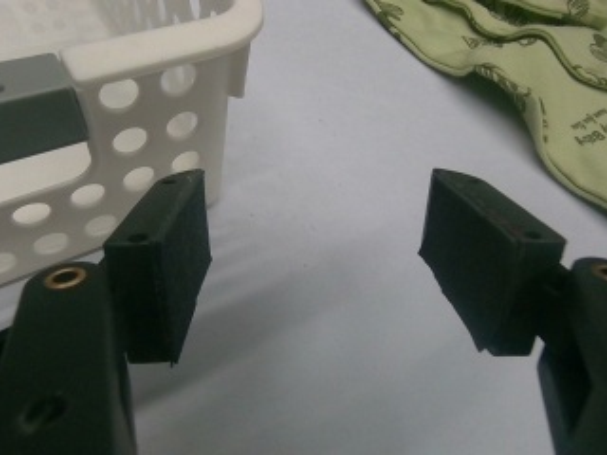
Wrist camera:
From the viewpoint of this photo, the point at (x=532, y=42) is 24cm away.
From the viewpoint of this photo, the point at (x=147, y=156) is 11cm away.
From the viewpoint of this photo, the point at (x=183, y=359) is 12cm away.
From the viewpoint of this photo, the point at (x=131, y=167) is 11cm away.
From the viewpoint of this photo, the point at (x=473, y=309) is 9cm away.
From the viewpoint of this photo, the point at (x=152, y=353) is 8cm away.
